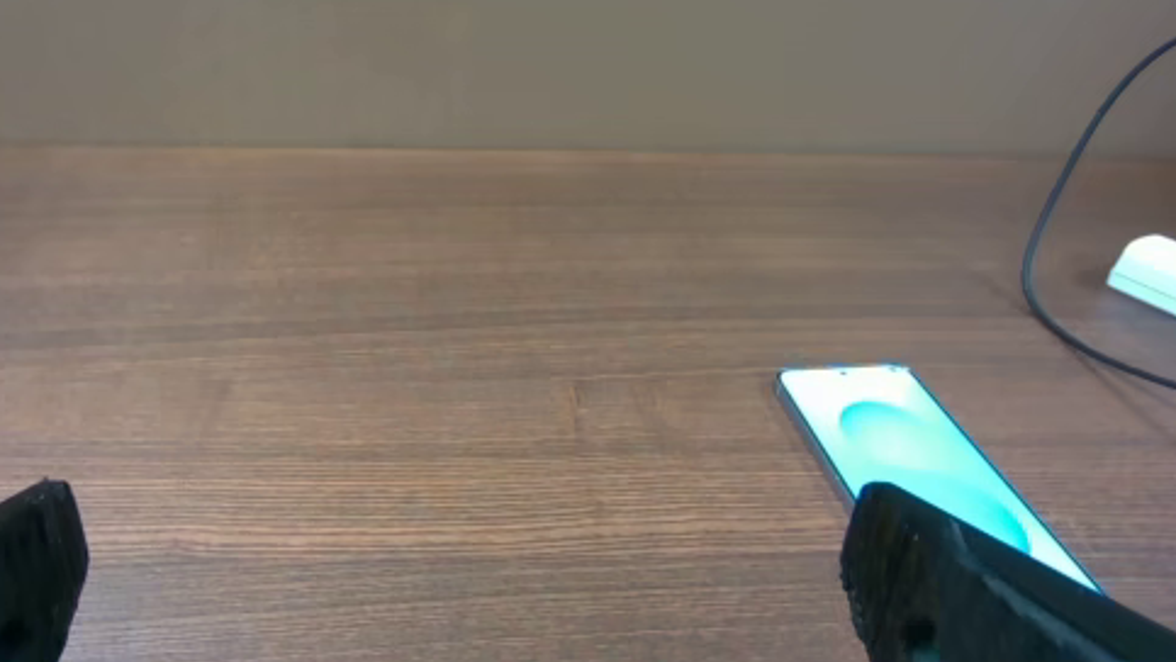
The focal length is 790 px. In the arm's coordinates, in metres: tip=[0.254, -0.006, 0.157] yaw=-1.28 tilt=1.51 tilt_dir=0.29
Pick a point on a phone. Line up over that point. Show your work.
Phone: at (887, 436)
Going straight down, the gripper lands: below the picture
Error right in the picture ~ 0.191 m
Error up in the picture ~ 0.195 m
Picture right, in the arm's axes = (cos(yaw), sin(yaw)) = (cos(-1.28), sin(-1.28)) = (0.287, -0.958)
Picture up, in the arm's axes = (-sin(yaw), cos(yaw)) = (0.958, 0.287)
Move = error right * picture right + error up * picture up = 0.191 * (0.287, -0.958) + 0.195 * (0.958, 0.287) = (0.242, -0.127) m
Goal = tip + move = (0.254, -0.006) + (0.242, -0.127) = (0.496, -0.133) m
Distance to move = sqrt(0.242**2 + (-0.127)**2) = 0.273 m
Already lined up (within 0.02 m)? 0.273 >= 0.02, so no
